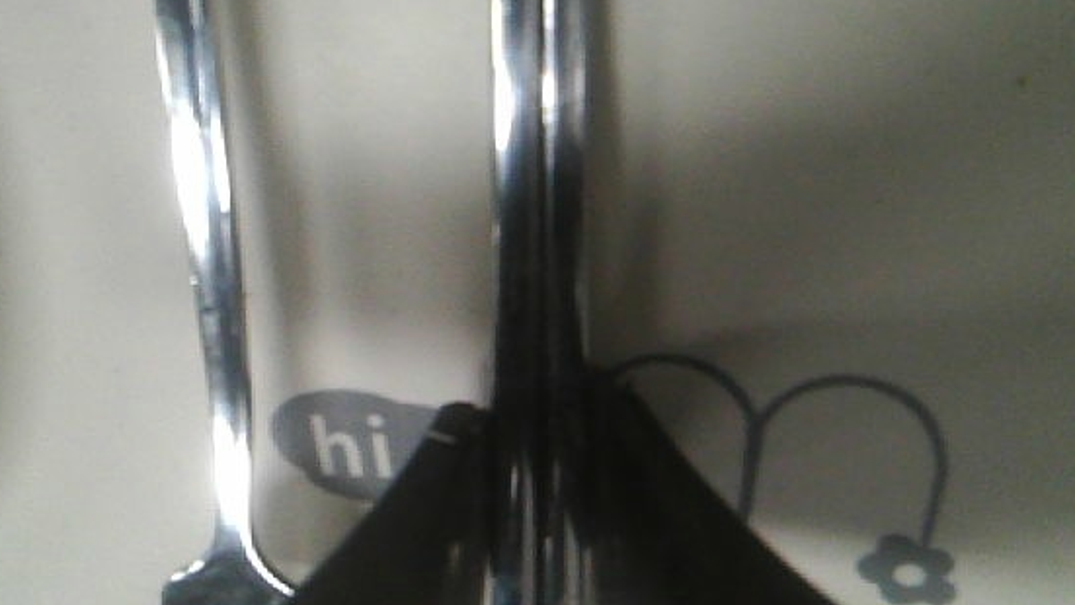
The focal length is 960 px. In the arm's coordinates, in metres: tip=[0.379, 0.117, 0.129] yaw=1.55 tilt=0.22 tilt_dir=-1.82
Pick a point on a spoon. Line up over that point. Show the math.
Spoon: pixel (227, 592)
Going straight down, the gripper lands at: (557, 455)
Offset right in the image ≈ -0.046 m
Offset up in the image ≈ -0.024 m
Image right, in the arm's axes = (cos(yaw), sin(yaw)) = (cos(1.55), sin(1.55)) = (0.021, 1.000)
Image up, in the arm's axes = (-sin(yaw), cos(yaw)) = (-1.000, 0.021)
Move = offset right × image right + offset up × image up = -0.046 × (0.021, 1.000) + (-0.024) × (-1.000, 0.021) = (0.023, -0.047) m
Target = tip + move = (0.379, 0.117) + (0.023, -0.047) = (0.402, 0.070) m
Distance to move = √(0.023² + (-0.047)²) = 0.052 m
Lined up already (within 0.02 m)? 0.052 ≥ 0.02, so no
